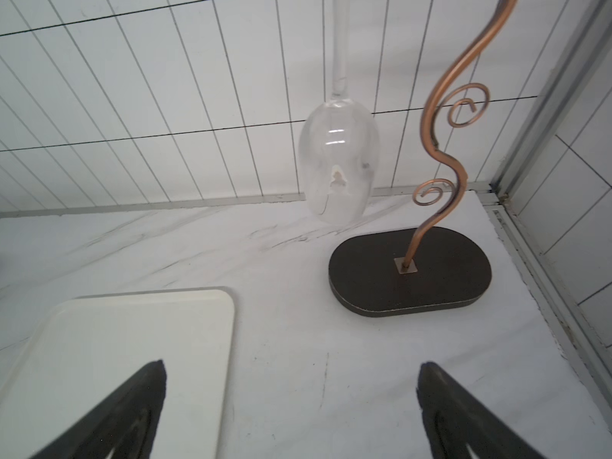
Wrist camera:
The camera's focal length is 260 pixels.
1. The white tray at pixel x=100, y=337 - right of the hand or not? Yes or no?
No.
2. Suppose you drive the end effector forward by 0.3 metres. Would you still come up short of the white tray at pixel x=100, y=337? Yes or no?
No.
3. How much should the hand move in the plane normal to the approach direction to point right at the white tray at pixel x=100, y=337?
0.275 metres left; 0.206 metres down.
